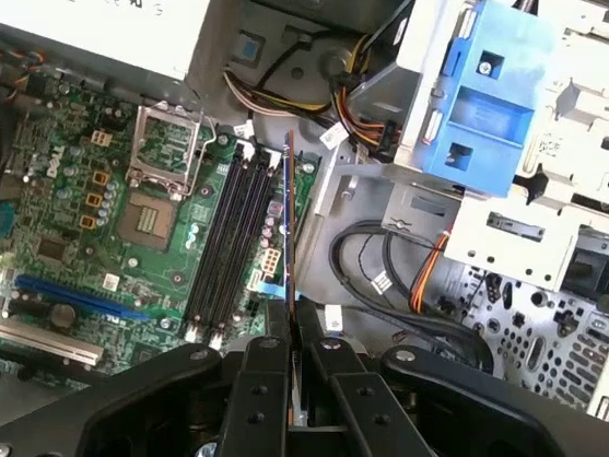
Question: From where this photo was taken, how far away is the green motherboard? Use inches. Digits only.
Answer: 14

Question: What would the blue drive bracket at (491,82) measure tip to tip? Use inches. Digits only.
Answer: 3

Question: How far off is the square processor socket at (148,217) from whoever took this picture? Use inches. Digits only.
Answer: 14

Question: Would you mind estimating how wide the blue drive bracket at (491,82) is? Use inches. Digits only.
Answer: 2

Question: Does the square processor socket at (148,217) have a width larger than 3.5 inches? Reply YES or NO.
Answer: NO.

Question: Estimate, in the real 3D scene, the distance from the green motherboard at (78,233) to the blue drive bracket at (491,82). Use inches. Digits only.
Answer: 12

